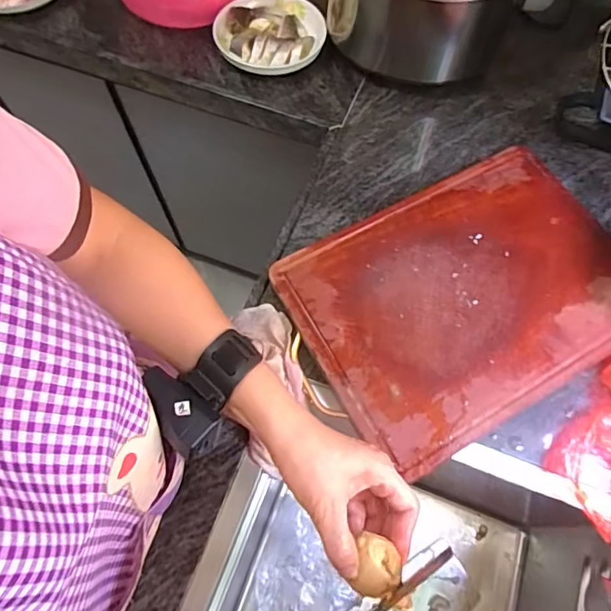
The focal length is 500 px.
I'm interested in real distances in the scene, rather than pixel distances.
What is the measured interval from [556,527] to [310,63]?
0.73 meters

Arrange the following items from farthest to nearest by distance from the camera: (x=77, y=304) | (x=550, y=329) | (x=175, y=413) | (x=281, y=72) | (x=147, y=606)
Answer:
(x=281, y=72) > (x=550, y=329) > (x=147, y=606) > (x=175, y=413) > (x=77, y=304)

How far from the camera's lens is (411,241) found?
1.981ft

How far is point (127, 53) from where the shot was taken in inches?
29.87

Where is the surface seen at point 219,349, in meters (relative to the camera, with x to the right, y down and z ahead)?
(-0.063, 0.032, 0.377)

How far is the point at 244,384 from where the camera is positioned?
0.38 m

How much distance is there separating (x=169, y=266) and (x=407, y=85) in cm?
50.8

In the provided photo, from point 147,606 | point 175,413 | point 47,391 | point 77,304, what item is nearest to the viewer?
point 47,391

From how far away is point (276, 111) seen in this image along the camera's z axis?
0.72 meters

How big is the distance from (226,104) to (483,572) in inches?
29.41

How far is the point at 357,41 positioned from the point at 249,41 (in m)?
0.18

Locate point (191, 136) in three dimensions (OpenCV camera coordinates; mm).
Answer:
(-215, -320, 932)

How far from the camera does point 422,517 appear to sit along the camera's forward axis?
2.253 ft

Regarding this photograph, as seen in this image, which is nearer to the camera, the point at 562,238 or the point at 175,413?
the point at 175,413

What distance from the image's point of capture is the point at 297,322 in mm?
570

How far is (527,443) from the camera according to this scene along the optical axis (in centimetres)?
54.8

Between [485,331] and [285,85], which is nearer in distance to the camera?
[485,331]

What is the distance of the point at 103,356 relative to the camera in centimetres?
29.6

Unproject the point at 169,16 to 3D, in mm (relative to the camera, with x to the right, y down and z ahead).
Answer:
(-214, -457, 767)

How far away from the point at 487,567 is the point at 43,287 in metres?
0.66

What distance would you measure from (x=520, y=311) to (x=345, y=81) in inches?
16.86

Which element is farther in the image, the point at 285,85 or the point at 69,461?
the point at 285,85

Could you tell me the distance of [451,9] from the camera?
73.1 cm
